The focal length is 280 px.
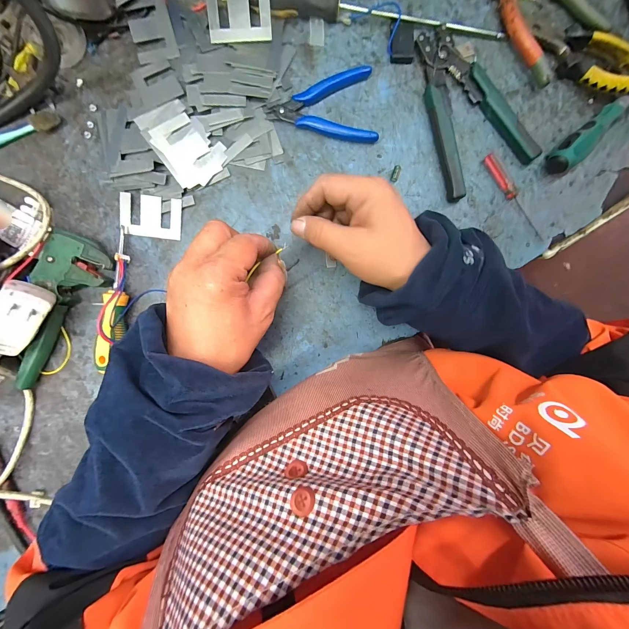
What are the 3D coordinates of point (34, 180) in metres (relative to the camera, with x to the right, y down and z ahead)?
(-0.310, -0.148, 0.314)

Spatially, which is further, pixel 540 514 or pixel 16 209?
pixel 16 209

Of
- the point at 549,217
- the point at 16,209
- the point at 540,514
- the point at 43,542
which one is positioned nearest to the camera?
the point at 540,514

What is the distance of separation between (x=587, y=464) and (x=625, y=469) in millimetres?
13

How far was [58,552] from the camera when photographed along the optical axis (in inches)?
8.68

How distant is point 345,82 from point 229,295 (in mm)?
292

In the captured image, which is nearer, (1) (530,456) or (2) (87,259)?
(1) (530,456)

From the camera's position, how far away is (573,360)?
0.27 metres

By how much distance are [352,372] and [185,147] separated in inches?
11.64

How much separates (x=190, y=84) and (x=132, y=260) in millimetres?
202

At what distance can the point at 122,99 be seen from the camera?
12.45 inches

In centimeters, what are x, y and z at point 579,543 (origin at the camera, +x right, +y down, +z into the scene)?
(11.7, 10.1, 12.5)

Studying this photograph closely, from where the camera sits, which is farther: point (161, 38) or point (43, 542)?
point (161, 38)

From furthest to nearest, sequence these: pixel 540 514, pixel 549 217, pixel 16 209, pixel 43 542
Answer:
pixel 549 217 → pixel 16 209 → pixel 43 542 → pixel 540 514

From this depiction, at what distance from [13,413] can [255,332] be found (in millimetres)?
326

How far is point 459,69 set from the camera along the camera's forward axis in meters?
0.32

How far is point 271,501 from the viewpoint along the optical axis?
0.19 meters

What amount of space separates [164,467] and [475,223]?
1.287ft

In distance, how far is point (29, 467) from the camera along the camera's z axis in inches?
12.75

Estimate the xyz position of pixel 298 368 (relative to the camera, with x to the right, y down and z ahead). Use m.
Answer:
(-0.018, 0.064, 0.332)

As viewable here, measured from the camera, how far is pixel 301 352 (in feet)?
1.09

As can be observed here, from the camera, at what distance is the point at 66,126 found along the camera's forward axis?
314mm

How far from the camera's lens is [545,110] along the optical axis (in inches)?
13.21
